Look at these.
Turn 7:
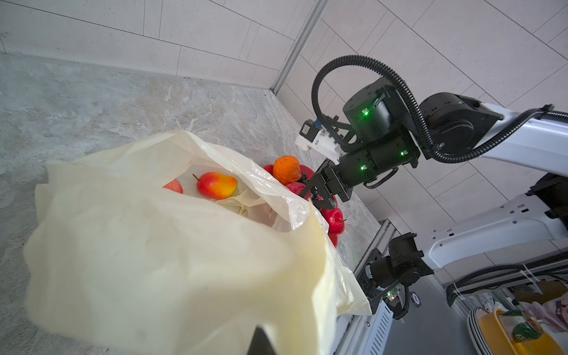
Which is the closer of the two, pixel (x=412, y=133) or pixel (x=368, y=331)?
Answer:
pixel (x=412, y=133)
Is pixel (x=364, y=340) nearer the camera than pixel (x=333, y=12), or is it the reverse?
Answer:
pixel (x=364, y=340)
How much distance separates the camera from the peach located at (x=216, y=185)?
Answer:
around 39 cm
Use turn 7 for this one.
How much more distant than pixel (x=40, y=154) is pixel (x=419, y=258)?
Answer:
around 12 cm
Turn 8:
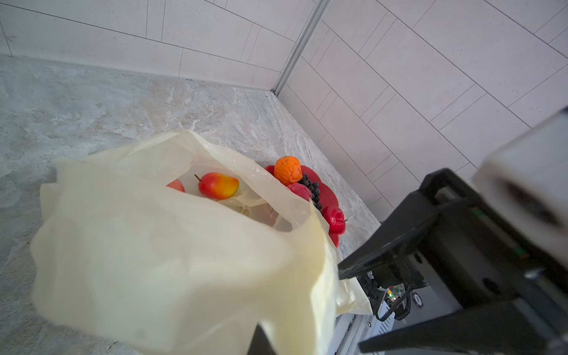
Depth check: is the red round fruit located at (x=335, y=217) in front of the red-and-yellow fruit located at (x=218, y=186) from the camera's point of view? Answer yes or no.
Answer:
no
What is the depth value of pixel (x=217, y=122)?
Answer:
around 57 cm
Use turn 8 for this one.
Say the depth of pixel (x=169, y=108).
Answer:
around 50 cm
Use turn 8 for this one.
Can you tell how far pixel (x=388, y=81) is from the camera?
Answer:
around 69 cm
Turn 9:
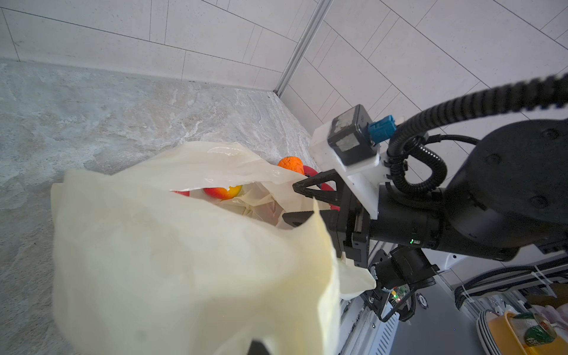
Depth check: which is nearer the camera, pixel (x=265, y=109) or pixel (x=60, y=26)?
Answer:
pixel (x=60, y=26)
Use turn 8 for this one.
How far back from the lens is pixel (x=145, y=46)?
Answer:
around 52 cm
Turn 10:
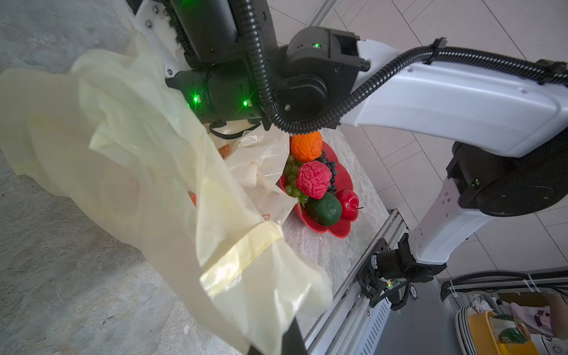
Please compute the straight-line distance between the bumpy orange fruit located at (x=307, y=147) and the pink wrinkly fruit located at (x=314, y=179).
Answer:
around 8 cm
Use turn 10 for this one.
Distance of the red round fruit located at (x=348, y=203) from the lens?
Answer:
around 46 cm
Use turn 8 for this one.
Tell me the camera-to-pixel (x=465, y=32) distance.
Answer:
around 55 cm
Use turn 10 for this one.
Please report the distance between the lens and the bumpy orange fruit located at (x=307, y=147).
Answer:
around 42 cm
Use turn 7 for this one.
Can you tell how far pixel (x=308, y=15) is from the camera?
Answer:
around 77 cm
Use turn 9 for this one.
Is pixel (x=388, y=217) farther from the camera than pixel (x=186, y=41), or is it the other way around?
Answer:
pixel (x=186, y=41)
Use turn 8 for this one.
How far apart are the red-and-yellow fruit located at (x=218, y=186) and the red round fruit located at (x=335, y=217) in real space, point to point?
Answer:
around 29 cm
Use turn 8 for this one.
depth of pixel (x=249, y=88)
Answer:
around 84 cm
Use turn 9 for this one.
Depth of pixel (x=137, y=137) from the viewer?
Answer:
around 41 cm
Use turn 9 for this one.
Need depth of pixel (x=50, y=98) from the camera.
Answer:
around 36 cm
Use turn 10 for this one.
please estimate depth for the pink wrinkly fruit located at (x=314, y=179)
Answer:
around 38 cm
